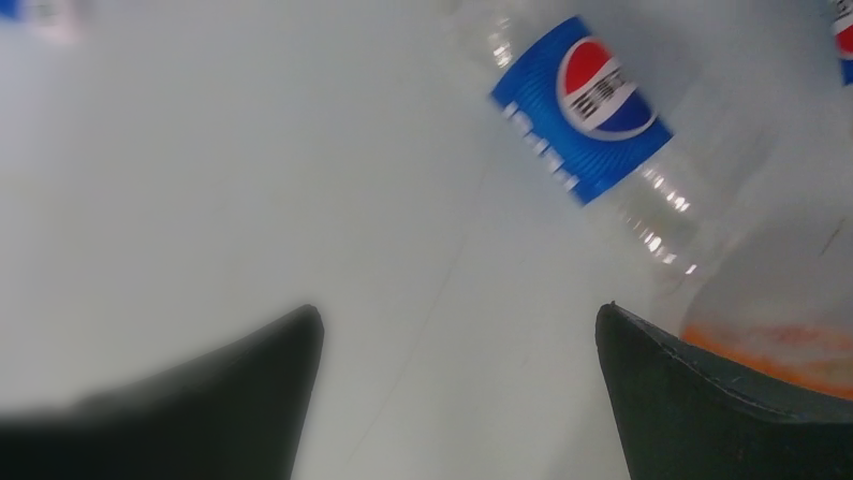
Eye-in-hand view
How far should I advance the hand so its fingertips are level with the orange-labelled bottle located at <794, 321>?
About 6.5cm
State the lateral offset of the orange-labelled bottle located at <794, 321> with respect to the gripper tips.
20.5cm right
